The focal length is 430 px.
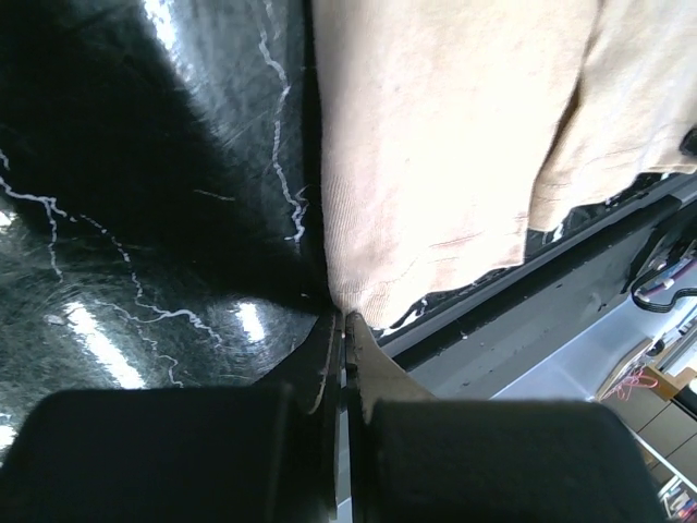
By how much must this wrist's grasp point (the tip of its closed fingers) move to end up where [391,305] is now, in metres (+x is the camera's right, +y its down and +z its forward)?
(0.016, -0.005, 0.001)

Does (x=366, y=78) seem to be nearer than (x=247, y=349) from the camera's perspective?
Yes

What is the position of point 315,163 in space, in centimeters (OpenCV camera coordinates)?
(-0.9, -2.6, 11.1)

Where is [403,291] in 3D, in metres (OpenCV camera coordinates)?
(0.019, 0.009, 0.151)

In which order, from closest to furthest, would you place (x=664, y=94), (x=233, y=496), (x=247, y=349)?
(x=233, y=496) < (x=247, y=349) < (x=664, y=94)

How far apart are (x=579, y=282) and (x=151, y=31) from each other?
0.986 ft

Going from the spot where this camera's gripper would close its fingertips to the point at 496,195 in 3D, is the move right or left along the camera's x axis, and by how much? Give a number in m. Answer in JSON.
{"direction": "right", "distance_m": 0.055}

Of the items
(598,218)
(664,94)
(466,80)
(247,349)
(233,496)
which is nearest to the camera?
(233,496)

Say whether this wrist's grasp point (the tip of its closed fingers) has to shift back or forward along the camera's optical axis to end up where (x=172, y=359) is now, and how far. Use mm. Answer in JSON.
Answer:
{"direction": "back", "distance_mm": 25}

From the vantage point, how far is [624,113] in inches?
6.51

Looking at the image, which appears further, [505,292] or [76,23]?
[505,292]

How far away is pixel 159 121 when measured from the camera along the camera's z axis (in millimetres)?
83

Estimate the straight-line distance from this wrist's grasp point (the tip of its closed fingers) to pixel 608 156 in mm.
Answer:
132

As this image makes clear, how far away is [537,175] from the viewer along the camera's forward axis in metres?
0.167

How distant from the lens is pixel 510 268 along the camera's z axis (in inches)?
9.05

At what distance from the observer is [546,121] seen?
0.471 feet

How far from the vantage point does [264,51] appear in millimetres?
86

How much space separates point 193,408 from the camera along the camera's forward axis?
0.032m

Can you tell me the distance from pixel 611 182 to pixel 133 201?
19.5cm

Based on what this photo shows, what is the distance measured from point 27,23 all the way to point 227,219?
0.171 ft

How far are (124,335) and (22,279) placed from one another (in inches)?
1.14

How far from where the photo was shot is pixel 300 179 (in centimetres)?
11.1

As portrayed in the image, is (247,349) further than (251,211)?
Yes

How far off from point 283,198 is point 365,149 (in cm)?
2.5

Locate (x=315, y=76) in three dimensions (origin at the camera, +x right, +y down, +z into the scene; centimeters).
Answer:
(-0.8, -4.3, 9.6)

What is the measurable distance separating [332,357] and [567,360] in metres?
0.403

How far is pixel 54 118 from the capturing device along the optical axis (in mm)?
73
